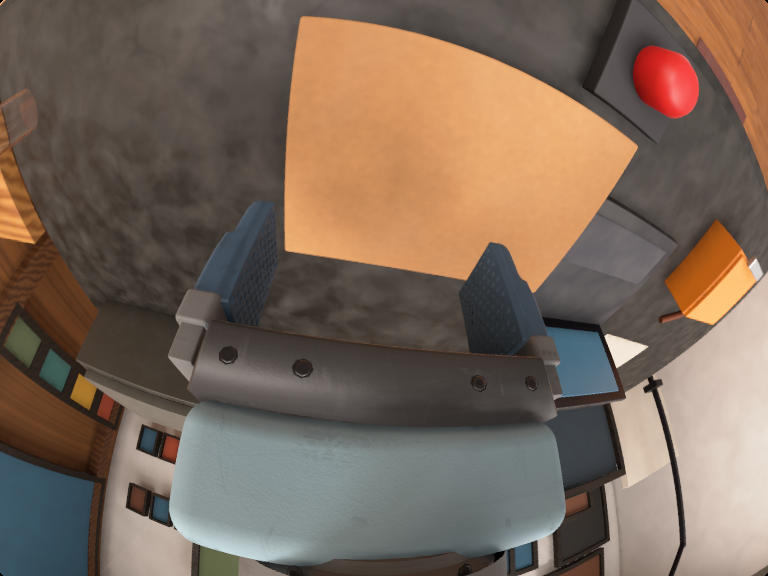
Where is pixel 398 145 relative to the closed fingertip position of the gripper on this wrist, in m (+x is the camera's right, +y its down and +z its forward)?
(0.010, -0.063, 0.016)

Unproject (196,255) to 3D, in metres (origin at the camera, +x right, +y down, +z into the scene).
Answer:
(-0.231, -0.040, 0.301)

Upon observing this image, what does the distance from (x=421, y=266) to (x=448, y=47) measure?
0.153 meters

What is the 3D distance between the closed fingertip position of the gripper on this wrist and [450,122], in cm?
8.2

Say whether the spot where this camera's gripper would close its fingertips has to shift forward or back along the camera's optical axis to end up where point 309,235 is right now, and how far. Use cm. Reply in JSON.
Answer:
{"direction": "forward", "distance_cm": 6.5}

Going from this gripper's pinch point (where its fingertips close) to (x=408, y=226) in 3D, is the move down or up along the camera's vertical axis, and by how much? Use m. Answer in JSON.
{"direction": "up", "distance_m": 0.025}

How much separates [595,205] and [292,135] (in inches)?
8.25

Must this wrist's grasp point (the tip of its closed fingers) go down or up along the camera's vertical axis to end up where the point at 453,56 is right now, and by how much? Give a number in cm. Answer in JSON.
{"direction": "up", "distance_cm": 9.7}

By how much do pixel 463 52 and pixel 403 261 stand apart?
0.148 m

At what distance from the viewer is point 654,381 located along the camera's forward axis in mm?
1052

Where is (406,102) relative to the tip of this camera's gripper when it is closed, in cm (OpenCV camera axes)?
(1.4, -7.9, -0.3)

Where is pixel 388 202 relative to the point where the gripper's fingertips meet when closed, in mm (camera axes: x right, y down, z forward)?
(5, -37, 45)

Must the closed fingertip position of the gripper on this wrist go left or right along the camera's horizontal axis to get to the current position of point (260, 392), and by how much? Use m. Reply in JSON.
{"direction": "left", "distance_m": 0.024}

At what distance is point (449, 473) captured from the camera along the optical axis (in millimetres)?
51

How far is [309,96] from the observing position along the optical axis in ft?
0.404

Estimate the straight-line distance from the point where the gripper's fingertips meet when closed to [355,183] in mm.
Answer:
60

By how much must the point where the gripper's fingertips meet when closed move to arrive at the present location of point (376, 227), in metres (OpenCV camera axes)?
(-0.003, -0.024, 0.060)

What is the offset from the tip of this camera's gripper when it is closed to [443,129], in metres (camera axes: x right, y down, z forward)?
(0.035, -0.070, 0.007)

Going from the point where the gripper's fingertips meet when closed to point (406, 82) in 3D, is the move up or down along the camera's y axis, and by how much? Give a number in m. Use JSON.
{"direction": "up", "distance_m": 0.086}

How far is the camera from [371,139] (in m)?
0.143
